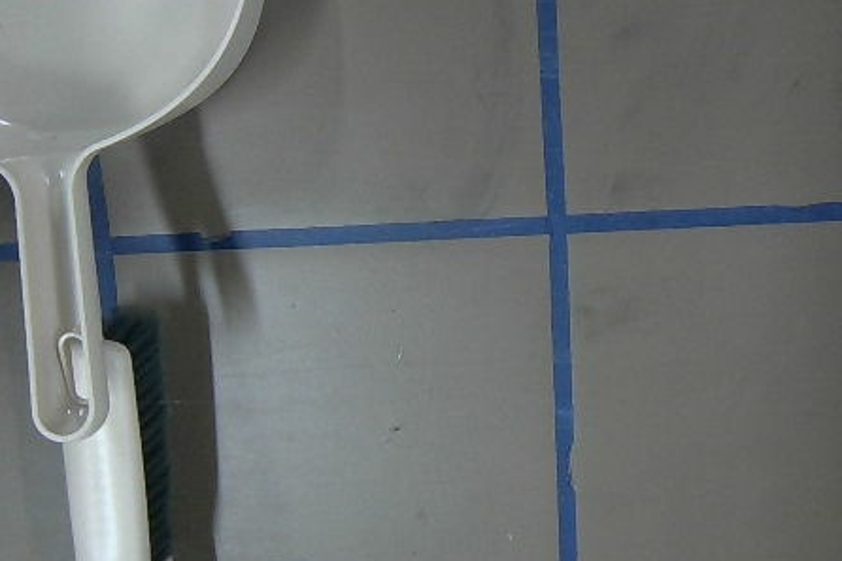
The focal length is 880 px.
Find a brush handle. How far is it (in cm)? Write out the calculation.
Pixel: (104, 463)
Edge pixels: (73, 532), (146, 525)
Apparent size = √((146 − 73)² + (532 − 525)²) = 73 px
Physical size ≈ 3.6 cm
Depth = focal length × physical size ÷ apparent size = 880 × 3.6 ÷ 73 = 43.4 cm
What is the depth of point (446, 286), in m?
0.46
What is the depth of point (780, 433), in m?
0.47
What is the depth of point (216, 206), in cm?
46.0
